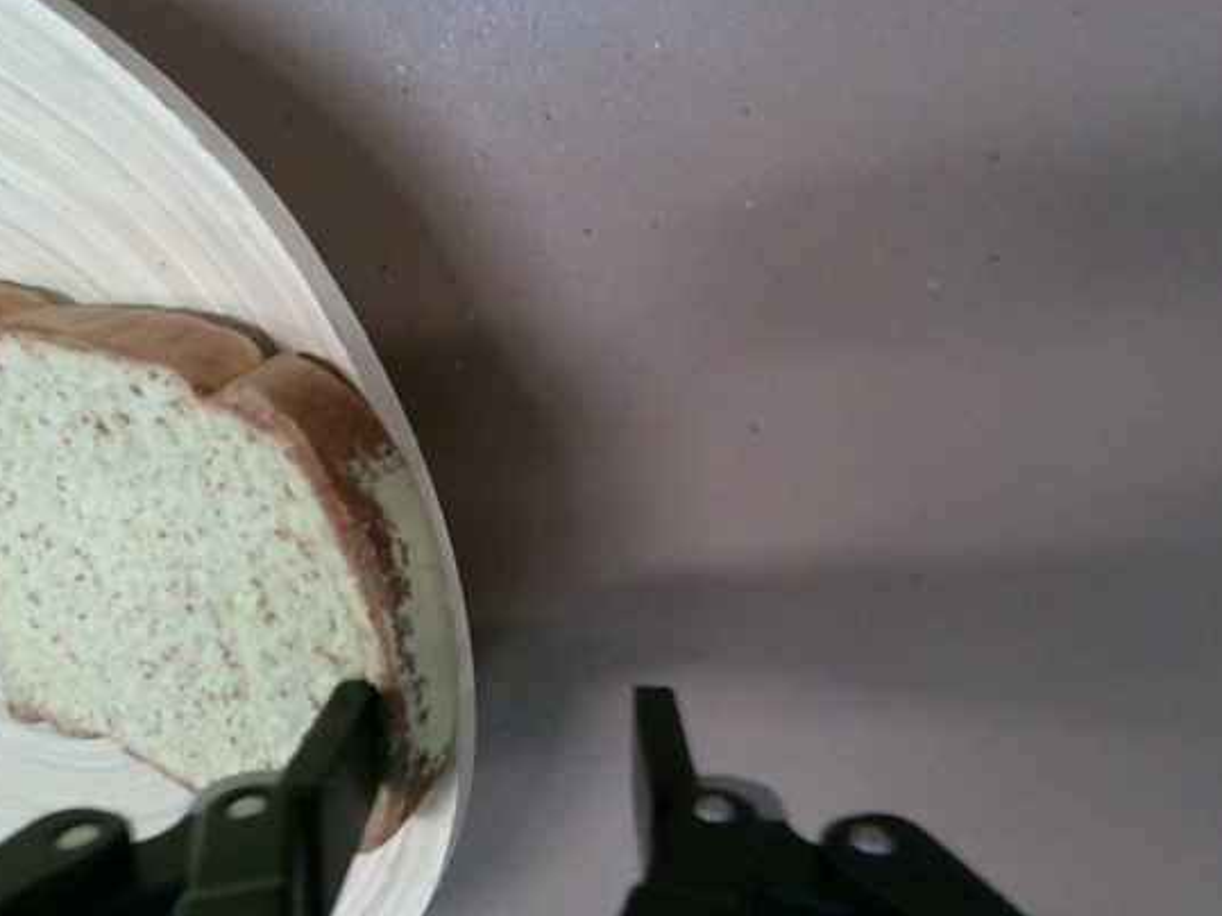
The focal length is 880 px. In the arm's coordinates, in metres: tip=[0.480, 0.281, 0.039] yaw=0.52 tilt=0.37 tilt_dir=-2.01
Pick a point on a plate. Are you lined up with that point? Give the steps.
Plate: pixel (17, 148)
Where the gripper would land: (568, 633)
Gap right in the picture ~ -0.106 m
Gap up in the picture ~ 0.105 m
Picture right, in the arm's axes = (cos(yaw), sin(yaw)) = (cos(0.52), sin(0.52)) = (0.868, 0.497)
Picture up, in the arm's axes = (-sin(yaw), cos(yaw)) = (-0.497, 0.868)
Move = gap right * picture right + gap up * picture up = -0.106 * (0.868, 0.497) + 0.105 * (-0.497, 0.868) = (-0.144, 0.038) m
Target = tip + move = (0.480, 0.281) + (-0.144, 0.038) = (0.336, 0.319) m
Length of the move = sqrt((-0.144)**2 + 0.038**2) = 0.149 m
Lined up (within 0.02 m)? 0.149 >= 0.02, so no
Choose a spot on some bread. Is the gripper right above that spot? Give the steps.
Bread: pixel (198, 545)
Where the gripper would land: (568, 633)
Gap right in the picture ~ -0.059 m
Gap up in the picture ~ 0.034 m
Picture right, in the arm's axes = (cos(yaw), sin(yaw)) = (cos(0.52), sin(0.52)) = (0.868, 0.497)
Picture up, in the arm's axes = (-sin(yaw), cos(yaw)) = (-0.497, 0.868)
Move = gap right * picture right + gap up * picture up = -0.059 * (0.868, 0.497) + 0.034 * (-0.497, 0.868) = (-0.068, 0.000) m
Target = tip + move = (0.480, 0.281) + (-0.068, 0.000) = (0.412, 0.281) m
Length of the move = sqrt((-0.068)**2 + 0.000**2) = 0.068 m
Lined up (within 0.02 m)? 0.068 >= 0.02, so no
